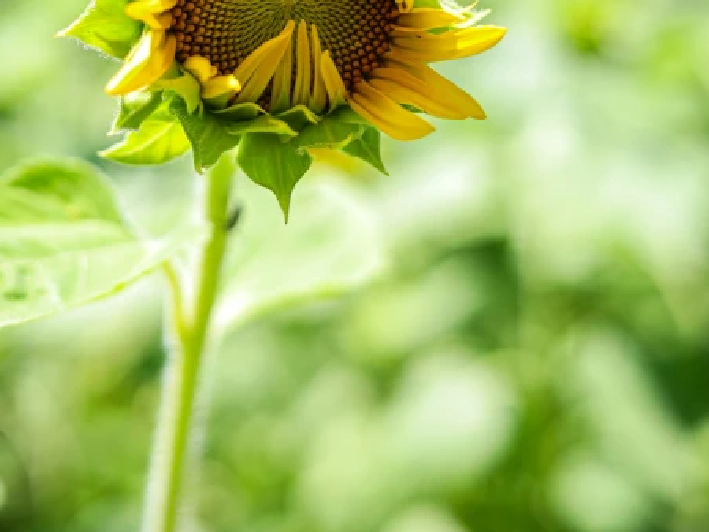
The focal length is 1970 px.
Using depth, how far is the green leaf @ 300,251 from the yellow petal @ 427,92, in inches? 4.6 inches
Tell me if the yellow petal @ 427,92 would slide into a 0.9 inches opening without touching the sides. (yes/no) Yes
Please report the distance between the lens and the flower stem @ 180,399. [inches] 23.1 inches
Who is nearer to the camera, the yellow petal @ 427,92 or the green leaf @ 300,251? The yellow petal
